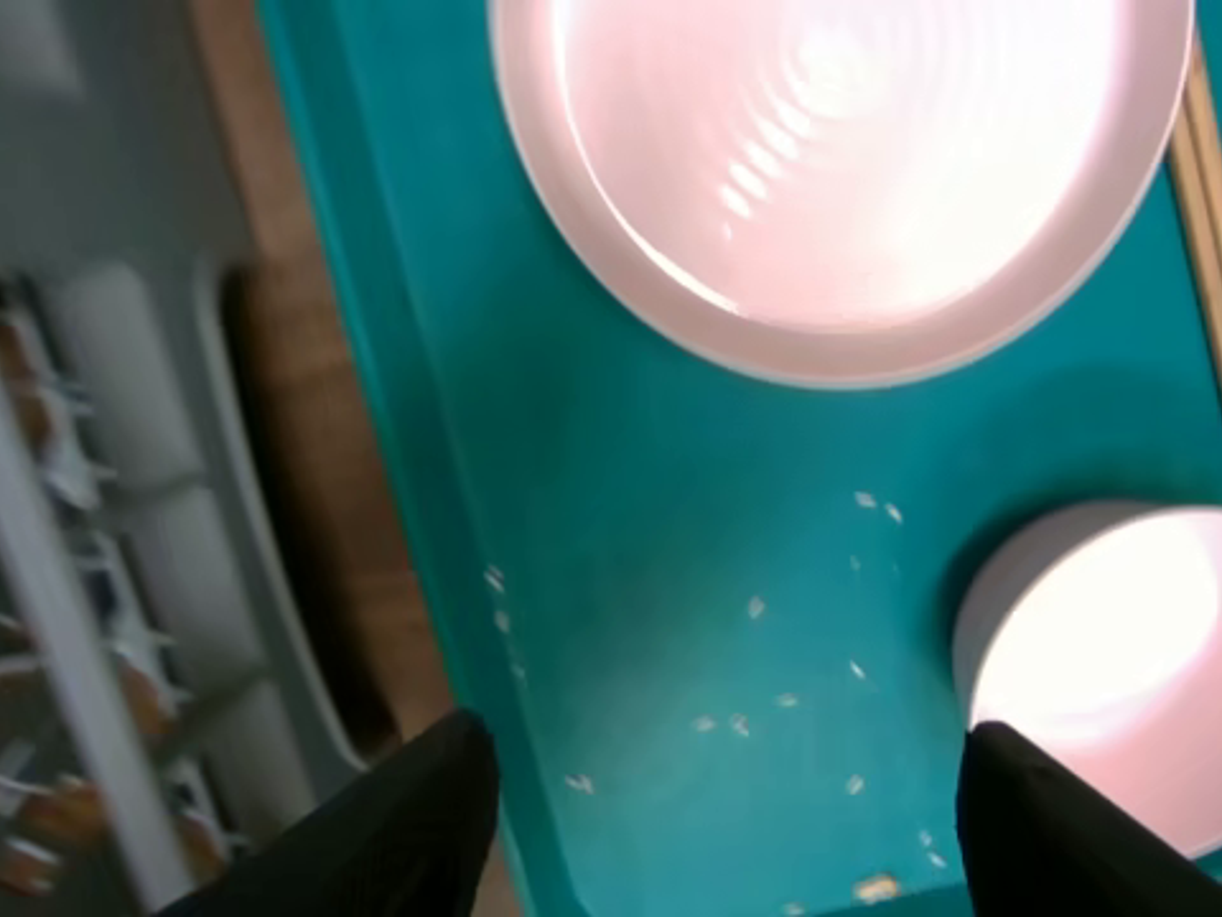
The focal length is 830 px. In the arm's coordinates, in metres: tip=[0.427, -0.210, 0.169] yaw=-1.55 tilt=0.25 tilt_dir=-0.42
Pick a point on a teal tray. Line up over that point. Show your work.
Teal tray: at (635, 480)
Spot straight below the gripper: (667, 448)
Offset right in the image: about -0.009 m
Offset up in the image: about -0.010 m
Image right, in the arm's axes = (cos(yaw), sin(yaw)) = (cos(-1.55), sin(-1.55)) = (0.021, -1.000)
Image up, in the arm's axes = (-sin(yaw), cos(yaw)) = (1.000, 0.021)
Move = offset right * image right + offset up * image up = -0.009 * (0.021, -1.000) + (-0.010) * (1.000, 0.021) = (-0.010, 0.009) m
Goal = tip + move = (0.427, -0.210) + (-0.010, 0.009) = (0.417, -0.201) m
Length of the move = sqrt((-0.010)^2 + 0.009^2) = 0.013 m
Lined up to begin with (within 0.02 m)? 0.013 < 0.02, so yes
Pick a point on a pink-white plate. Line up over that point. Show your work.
Pink-white plate: at (843, 174)
Spot straight below the gripper: (667, 448)
Offset right in the image: about 0.052 m
Offset up in the image: about 0.082 m
Image right, in the arm's axes = (cos(yaw), sin(yaw)) = (cos(-1.55), sin(-1.55)) = (0.021, -1.000)
Image up, in the arm's axes = (-sin(yaw), cos(yaw)) = (1.000, 0.021)
Move = offset right * image right + offset up * image up = 0.052 * (0.021, -1.000) + 0.082 * (1.000, 0.021) = (0.083, -0.050) m
Goal = tip + move = (0.427, -0.210) + (0.083, -0.050) = (0.510, -0.260) m
Length of the move = sqrt(0.083^2 + (-0.050)^2) = 0.097 m
Lined up to begin with (within 0.02 m)? 0.097 >= 0.02, so no
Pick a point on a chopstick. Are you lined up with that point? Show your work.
Chopstick: at (1195, 143)
Spot straight below the gripper: (667, 448)
Offset right in the image: about 0.158 m
Offset up in the image: about 0.094 m
Image right, in the arm's axes = (cos(yaw), sin(yaw)) = (cos(-1.55), sin(-1.55)) = (0.021, -1.000)
Image up, in the arm's axes = (-sin(yaw), cos(yaw)) = (1.000, 0.021)
Move = offset right * image right + offset up * image up = 0.158 * (0.021, -1.000) + 0.094 * (1.000, 0.021) = (0.097, -0.156) m
Goal = tip + move = (0.427, -0.210) + (0.097, -0.156) = (0.524, -0.366) m
Length of the move = sqrt(0.097^2 + (-0.156)^2) = 0.184 m
Lined up (within 0.02 m)? 0.184 >= 0.02, so no
